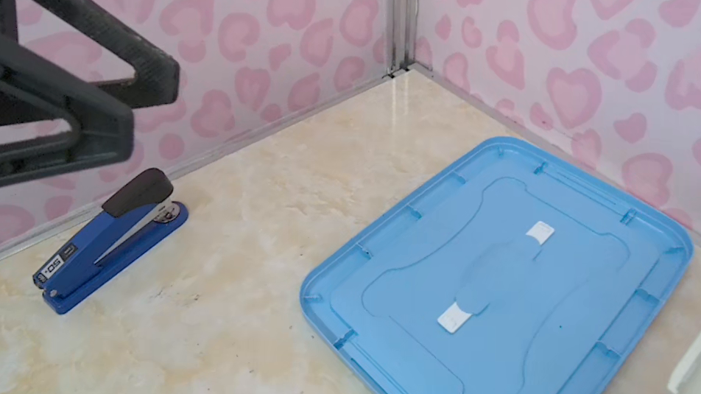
Where should a text box go to avoid covering the blue stapler located at (138, 219), left or right?
=> right
Measuring x from the photo's centre, increasing to the right, is the blue stapler located at (138, 219)'s horizontal error negative or positive?
=> negative
Reading the photo row by row from the top, which of the blue stapler located at (138, 219) or the blue lid located at (487, 304) would you reach first?
=> the blue stapler
